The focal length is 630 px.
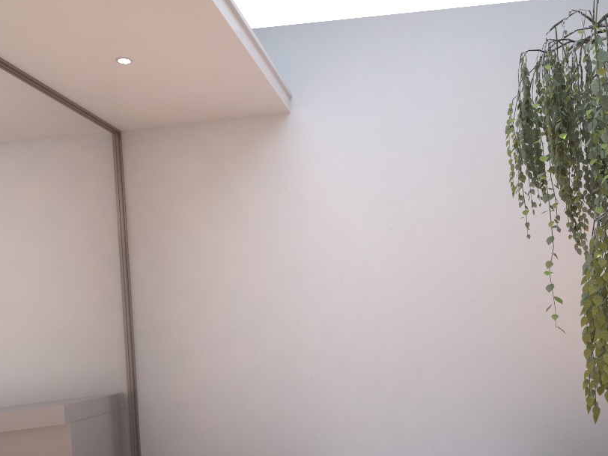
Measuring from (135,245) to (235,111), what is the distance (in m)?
1.07

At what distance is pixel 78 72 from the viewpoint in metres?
3.68

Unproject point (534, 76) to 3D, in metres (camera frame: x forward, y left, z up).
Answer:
(4.09, -1.51, 1.03)

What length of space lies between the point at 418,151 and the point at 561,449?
217 centimetres

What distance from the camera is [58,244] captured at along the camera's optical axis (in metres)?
3.74

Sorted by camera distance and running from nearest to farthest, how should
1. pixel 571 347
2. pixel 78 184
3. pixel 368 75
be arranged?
pixel 571 347
pixel 78 184
pixel 368 75

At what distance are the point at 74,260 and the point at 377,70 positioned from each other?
2.15m

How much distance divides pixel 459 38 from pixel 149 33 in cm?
201

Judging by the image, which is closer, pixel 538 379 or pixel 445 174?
pixel 538 379

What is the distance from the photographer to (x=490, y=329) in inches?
153

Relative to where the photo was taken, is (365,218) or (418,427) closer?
(418,427)

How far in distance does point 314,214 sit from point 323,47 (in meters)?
1.13

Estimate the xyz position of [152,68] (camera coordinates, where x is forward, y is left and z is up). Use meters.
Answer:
(3.66, 0.78, 0.83)

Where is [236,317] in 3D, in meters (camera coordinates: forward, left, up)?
(4.25, 0.42, -0.58)

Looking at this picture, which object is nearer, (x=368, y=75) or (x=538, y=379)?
(x=538, y=379)

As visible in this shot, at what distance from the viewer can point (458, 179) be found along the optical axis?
13.4ft

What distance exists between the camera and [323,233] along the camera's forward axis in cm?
422

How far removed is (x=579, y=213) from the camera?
78.4 inches

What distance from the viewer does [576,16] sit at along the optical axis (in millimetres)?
4091

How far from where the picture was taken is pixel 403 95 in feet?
14.0

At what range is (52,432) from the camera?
3439 mm

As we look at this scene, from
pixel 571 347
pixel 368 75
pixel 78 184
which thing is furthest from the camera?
pixel 368 75

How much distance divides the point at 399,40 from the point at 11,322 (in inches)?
109
